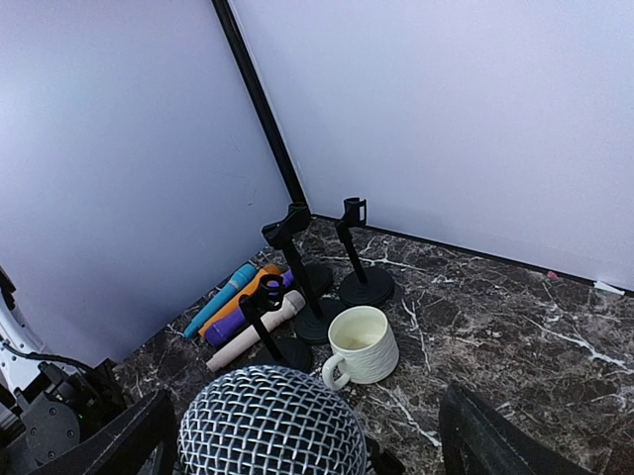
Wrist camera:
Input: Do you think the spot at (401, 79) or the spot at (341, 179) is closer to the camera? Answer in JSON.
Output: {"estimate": "spot at (401, 79)"}
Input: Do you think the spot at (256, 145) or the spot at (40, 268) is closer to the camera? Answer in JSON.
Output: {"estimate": "spot at (40, 268)"}
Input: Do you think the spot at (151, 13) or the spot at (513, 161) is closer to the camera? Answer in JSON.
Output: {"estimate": "spot at (513, 161)"}
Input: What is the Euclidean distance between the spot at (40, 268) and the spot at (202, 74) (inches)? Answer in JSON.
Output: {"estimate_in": 24.5}
